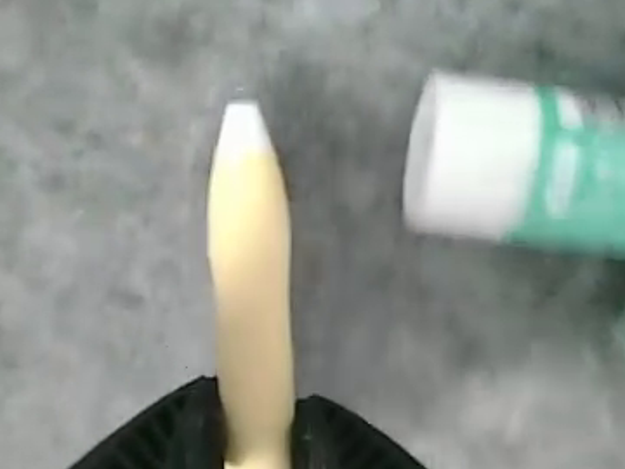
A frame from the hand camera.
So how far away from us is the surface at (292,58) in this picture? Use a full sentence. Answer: From the viewpoint of this photo, the surface at (292,58) is 11.3 cm away.
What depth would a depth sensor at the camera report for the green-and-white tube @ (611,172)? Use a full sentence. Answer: The range from the camera to the green-and-white tube @ (611,172) is 9.7 cm.
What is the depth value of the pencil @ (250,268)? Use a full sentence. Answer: Along the camera's viewing axis, the pencil @ (250,268) is 11.2 cm out.
